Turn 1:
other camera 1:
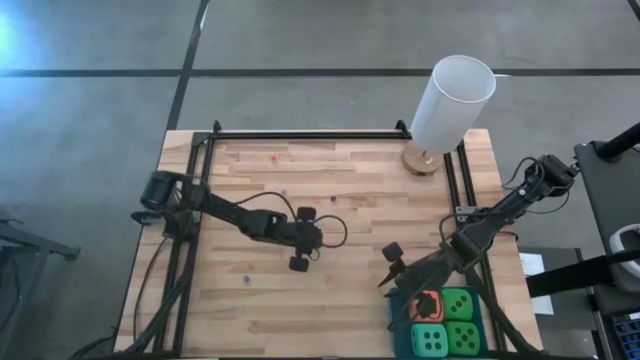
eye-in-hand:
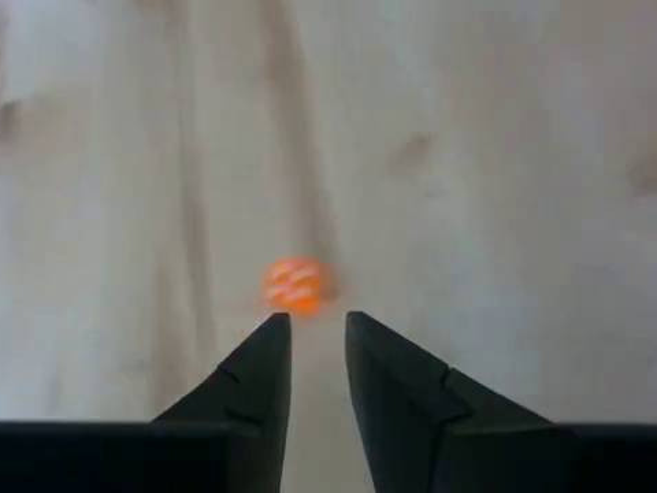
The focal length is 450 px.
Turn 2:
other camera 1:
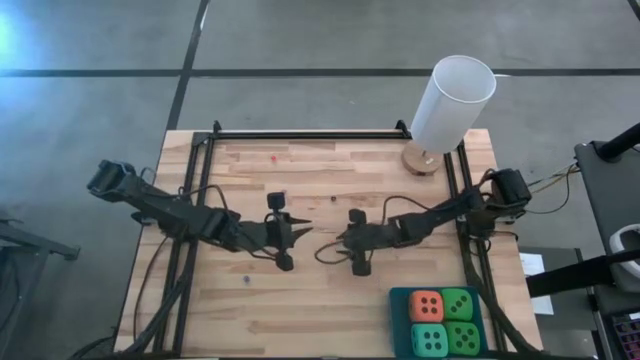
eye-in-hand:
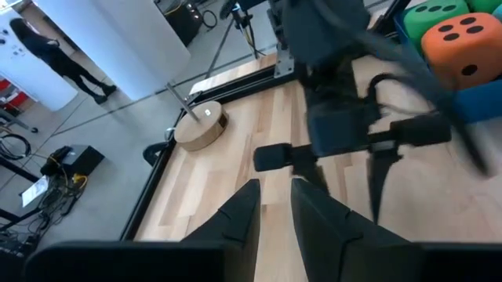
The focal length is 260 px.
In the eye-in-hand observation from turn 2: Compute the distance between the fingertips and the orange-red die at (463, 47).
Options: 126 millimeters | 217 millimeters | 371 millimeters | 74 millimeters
371 millimeters
